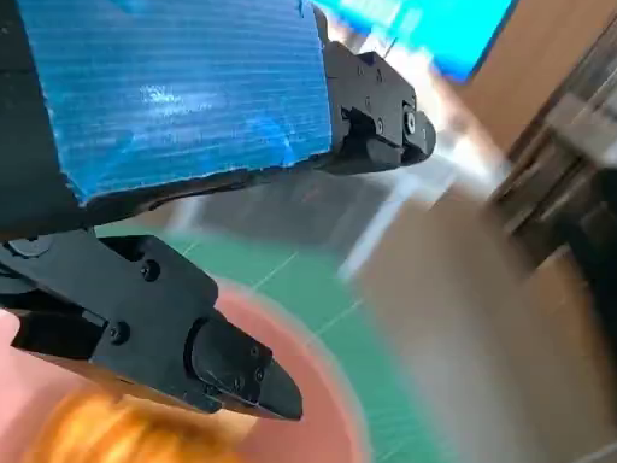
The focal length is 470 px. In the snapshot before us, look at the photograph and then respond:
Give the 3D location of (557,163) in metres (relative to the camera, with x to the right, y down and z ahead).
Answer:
(1.653, -0.453, 3.042)

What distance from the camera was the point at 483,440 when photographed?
1.614 metres

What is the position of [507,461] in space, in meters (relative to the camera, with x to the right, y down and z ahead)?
(0.699, 0.805, 1.588)

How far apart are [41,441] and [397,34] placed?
45.95 inches

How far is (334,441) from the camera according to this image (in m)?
0.273

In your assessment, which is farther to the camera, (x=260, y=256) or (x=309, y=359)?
(x=260, y=256)

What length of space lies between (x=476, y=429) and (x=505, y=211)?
2.069 meters

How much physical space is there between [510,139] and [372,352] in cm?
321.7

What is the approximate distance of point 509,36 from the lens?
3.257 meters

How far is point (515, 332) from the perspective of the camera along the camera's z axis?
7.691 ft

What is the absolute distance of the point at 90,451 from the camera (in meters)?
0.228

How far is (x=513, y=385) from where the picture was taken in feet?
6.442

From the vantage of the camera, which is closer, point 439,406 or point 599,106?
point 439,406

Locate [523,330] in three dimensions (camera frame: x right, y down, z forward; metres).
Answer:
(1.123, 0.519, 2.386)

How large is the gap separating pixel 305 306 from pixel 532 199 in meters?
3.094

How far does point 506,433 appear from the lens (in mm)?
1697

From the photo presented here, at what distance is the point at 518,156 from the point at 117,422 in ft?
11.388

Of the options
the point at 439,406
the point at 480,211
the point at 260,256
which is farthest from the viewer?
the point at 480,211

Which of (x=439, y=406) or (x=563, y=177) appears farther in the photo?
(x=563, y=177)

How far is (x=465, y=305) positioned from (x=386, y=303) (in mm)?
560

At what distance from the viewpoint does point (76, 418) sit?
0.237m

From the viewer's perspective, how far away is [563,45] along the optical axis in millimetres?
3050

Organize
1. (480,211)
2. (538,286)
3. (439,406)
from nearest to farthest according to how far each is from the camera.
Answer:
1. (439,406)
2. (538,286)
3. (480,211)
